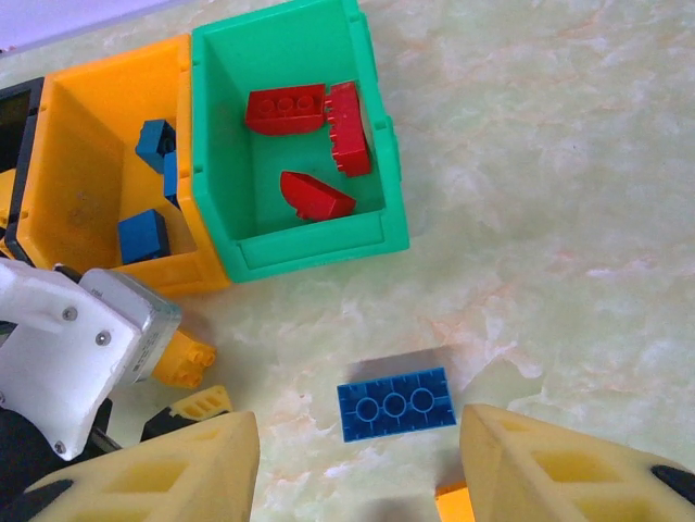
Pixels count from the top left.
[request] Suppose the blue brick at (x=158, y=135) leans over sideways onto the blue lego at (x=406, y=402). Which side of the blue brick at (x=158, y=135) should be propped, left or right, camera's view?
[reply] right
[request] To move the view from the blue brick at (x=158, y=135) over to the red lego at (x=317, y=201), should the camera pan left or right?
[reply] right
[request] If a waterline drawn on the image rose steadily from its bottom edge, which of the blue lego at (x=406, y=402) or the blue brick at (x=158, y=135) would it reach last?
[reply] the blue brick
